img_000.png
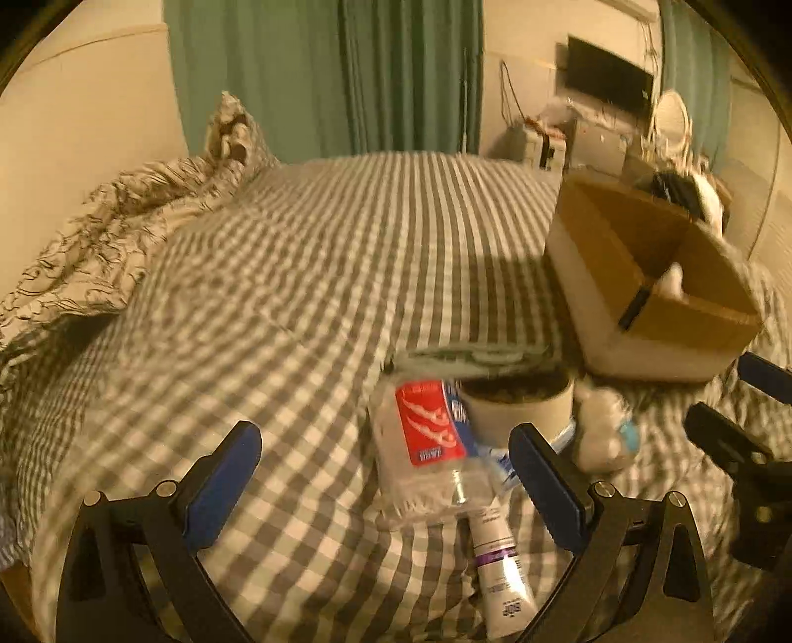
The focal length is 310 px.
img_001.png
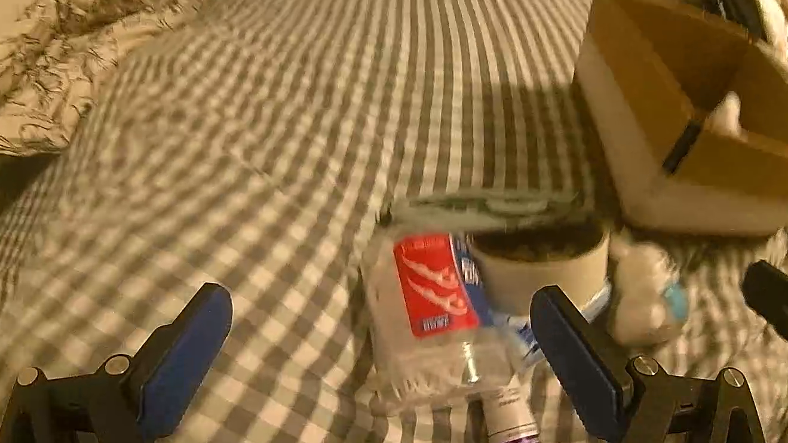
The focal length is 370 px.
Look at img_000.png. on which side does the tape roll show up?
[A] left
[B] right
B
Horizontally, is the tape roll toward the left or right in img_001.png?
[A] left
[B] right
B
